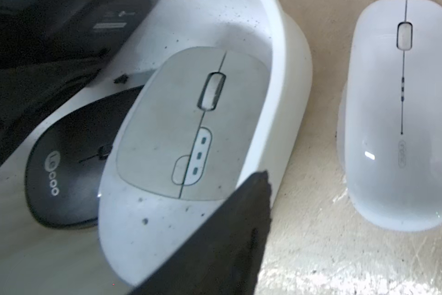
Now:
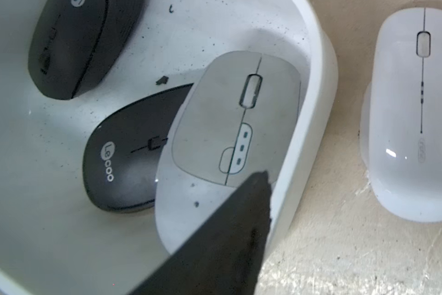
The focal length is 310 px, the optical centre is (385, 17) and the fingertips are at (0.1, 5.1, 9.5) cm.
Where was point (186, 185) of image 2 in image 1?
[133, 200]
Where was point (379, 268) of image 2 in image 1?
[359, 282]
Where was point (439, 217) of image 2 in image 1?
[423, 225]
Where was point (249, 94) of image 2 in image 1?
[209, 95]
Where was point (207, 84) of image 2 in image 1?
[160, 84]
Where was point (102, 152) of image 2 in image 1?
[46, 163]
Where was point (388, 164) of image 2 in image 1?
[367, 168]
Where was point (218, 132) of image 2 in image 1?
[172, 138]
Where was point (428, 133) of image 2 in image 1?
[410, 133]
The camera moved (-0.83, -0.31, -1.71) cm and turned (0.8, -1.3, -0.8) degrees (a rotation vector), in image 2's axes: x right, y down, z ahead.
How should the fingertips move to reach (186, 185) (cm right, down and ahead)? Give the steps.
Same point in image 1: (133, 200)
Lens distortion: small
With the camera's turn undone = (133, 200) rotated by (-0.8, 1.3, 0.8) degrees = (140, 199)
Disparity in x = 140 - 186 = -46 px
Pixels from centre = 140 - 385 = -245 px
Depth = (focal length * move right - pixels from centre * move ahead) / disparity = (310 * (-0.83) - (-245) * (-1.71)) / (-46) = (-257.3 - 418.95) / (-46) = -676.25 / (-46) = 14.7 cm
Right of the camera ~ -9.5 cm
Down from the camera ~ 7.5 cm
Offset = (right, down, depth) - fingertips = (-9.5, 7.5, 14.7) - (0.1, 5.1, 9.5) = (-9.6, 2.4, 5.2) cm
If I closed now, would that point be between the fingertips? no
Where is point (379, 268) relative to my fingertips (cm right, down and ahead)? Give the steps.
Same point in image 1: (359, 282)
Lens distortion: small
With the camera's turn undone = (359, 282) rotated by (-0.8, 1.3, 0.8) degrees = (362, 289)
Disparity in y = 289 - 268 = 21 px
Pixels from centre = 289 - 17 = 272 px
Depth = (focal length * move down - pixels from centre * move ahead) / disparity = (310 * (-0.31) - 272 * (-1.71)) / 21 = (-96.1 - (-465.12)) / 21 = 369.02 / 21 = 17.6 cm
Right of the camera ~ -0.3 cm
Down from the camera ~ 13.3 cm
Offset = (right, down, depth) - fingertips = (-0.3, 13.3, 17.6) - (0.1, 5.1, 9.5) = (-0.4, 8.2, 8.1) cm
If I closed now, would that point be between the fingertips? no
